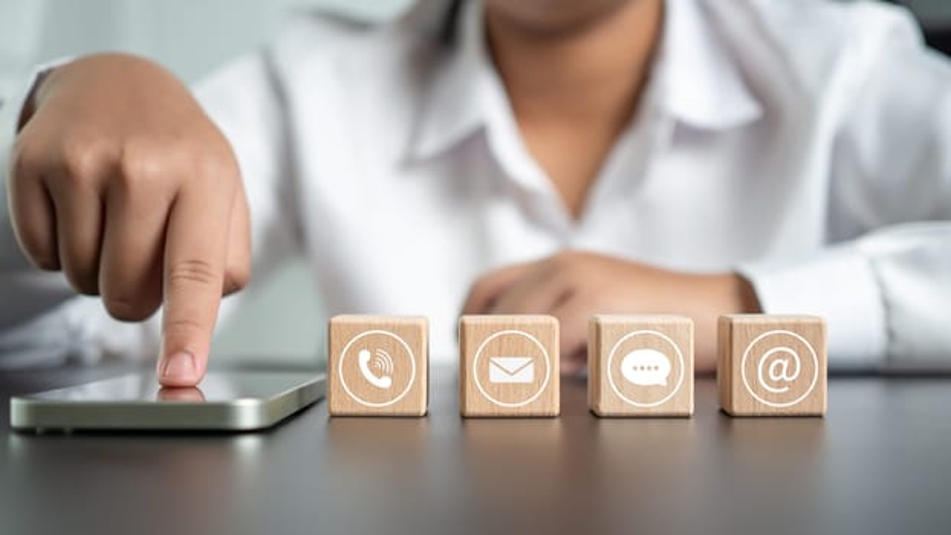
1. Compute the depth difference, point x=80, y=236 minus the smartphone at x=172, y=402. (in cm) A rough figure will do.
8 cm more distance.
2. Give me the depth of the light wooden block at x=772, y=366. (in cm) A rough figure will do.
Around 44 cm.
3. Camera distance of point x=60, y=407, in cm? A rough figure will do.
About 40 cm.
